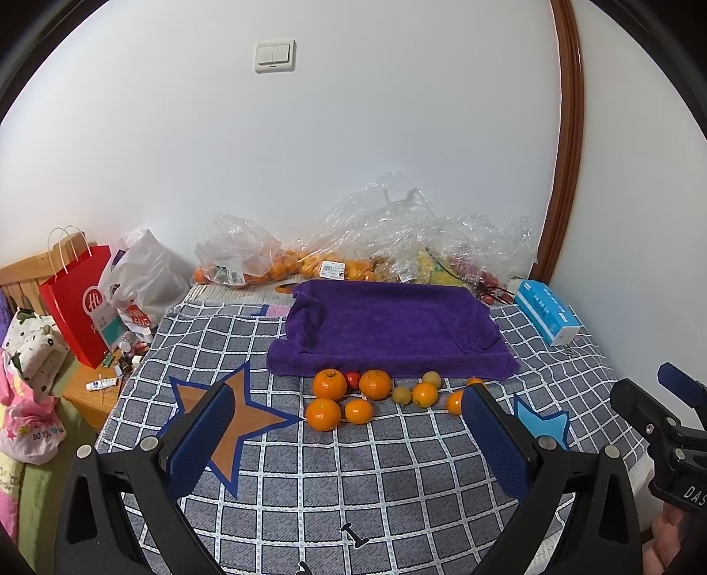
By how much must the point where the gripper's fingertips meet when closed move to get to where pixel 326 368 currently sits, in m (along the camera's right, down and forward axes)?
(-0.029, 0.047, 0.227)

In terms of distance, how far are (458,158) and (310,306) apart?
49.5 centimetres

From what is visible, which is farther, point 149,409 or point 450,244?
point 450,244

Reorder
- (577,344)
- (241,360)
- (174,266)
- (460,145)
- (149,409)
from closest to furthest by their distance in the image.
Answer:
(149,409), (241,360), (577,344), (460,145), (174,266)

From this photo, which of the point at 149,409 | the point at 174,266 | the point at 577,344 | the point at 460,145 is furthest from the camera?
the point at 174,266

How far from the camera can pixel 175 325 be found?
1.400 ft

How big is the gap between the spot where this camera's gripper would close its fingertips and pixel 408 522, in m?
0.20

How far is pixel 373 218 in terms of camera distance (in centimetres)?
57.5

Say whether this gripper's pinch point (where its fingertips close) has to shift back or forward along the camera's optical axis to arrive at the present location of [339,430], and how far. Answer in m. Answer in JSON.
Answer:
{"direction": "forward", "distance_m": 0.169}

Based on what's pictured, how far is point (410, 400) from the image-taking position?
1.093 feet

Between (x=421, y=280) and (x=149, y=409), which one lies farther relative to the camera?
(x=421, y=280)

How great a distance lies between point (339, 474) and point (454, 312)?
0.38 metres

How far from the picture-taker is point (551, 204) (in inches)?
23.66

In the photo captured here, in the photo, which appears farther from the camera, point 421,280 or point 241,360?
point 421,280

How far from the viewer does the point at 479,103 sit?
1.519 feet

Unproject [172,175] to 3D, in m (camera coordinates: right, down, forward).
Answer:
(-0.428, -0.321, 0.504)

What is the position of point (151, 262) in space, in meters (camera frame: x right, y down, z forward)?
(-0.446, -0.101, 0.491)

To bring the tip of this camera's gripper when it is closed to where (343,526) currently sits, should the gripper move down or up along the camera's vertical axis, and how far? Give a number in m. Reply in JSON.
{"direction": "down", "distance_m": 0.176}

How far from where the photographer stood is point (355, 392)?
13.87 inches

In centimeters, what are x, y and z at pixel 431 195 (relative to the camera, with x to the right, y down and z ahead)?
(20.2, -27.1, 60.0)

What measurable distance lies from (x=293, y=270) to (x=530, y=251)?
597 mm

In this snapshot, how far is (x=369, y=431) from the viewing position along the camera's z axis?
300 millimetres

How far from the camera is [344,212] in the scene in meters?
0.55

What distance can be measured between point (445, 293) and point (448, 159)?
32.6cm

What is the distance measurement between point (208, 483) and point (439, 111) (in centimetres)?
77.9

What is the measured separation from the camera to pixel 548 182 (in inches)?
22.67

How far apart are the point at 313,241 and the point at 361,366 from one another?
0.33 metres
